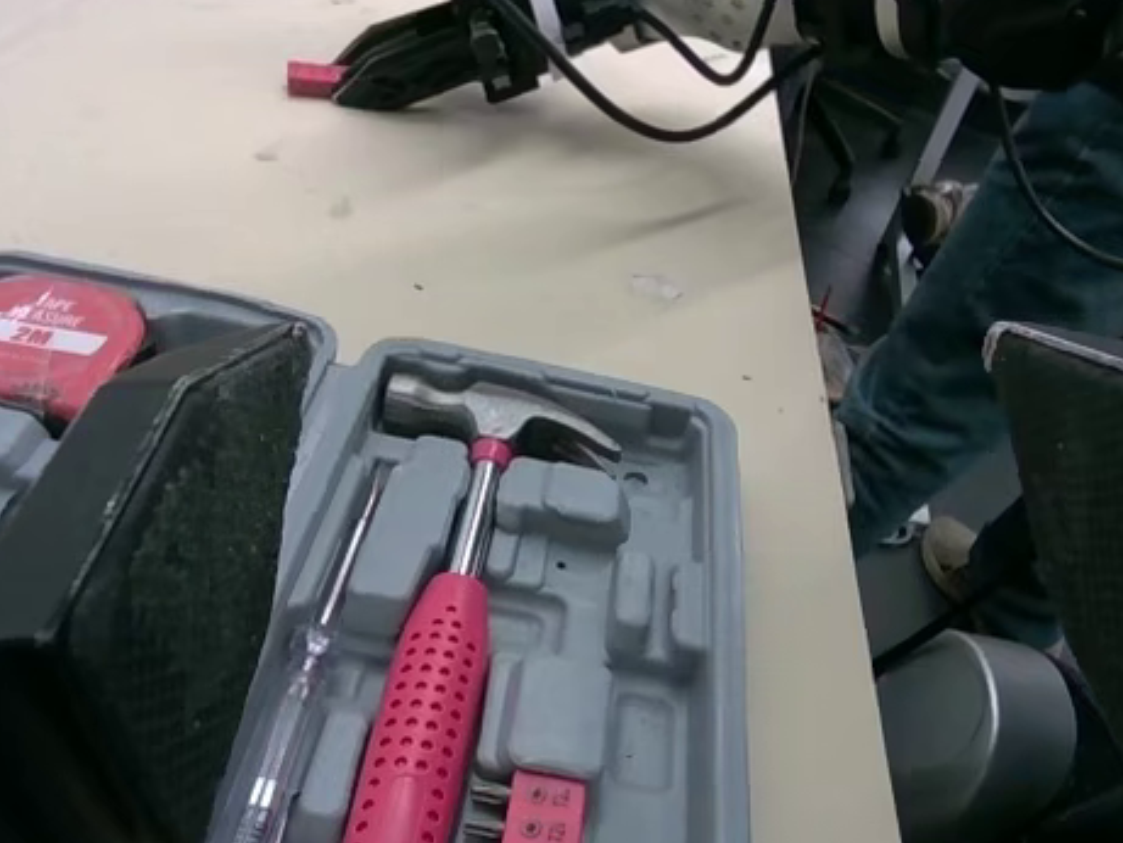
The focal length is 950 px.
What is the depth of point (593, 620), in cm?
25.2
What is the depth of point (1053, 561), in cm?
8.7
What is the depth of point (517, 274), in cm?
39.1
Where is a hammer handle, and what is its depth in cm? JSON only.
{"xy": [412, 773], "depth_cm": 19.7}
